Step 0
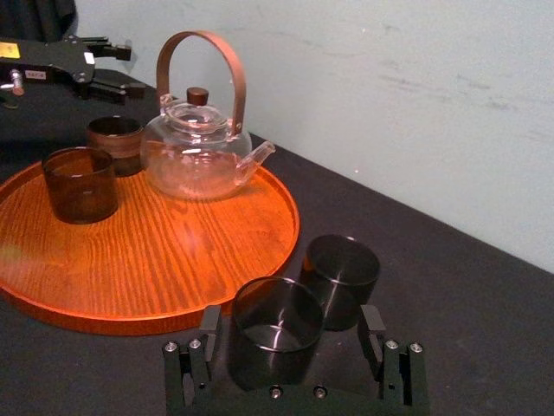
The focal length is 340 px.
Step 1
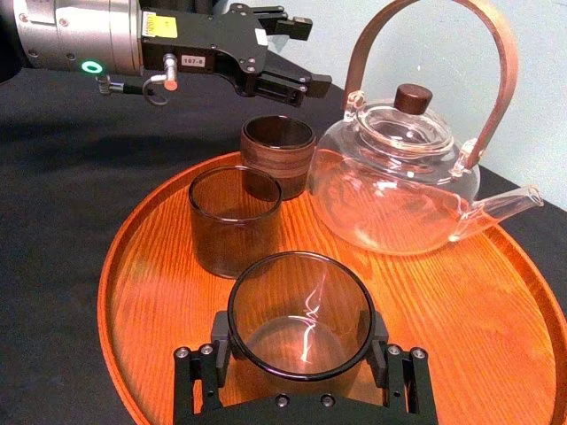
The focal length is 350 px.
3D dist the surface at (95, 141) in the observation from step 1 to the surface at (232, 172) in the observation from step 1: 8.9 in
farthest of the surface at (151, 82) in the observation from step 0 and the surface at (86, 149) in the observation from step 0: the surface at (151, 82) in the observation from step 0
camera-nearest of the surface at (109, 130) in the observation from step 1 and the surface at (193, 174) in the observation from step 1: the surface at (193, 174) in the observation from step 1
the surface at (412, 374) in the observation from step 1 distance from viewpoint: 5.8 in
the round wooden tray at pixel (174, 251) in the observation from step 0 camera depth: 13.7 in
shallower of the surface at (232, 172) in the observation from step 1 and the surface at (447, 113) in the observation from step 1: the surface at (232, 172) in the observation from step 1
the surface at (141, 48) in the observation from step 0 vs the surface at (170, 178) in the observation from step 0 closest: the surface at (170, 178) in the observation from step 0
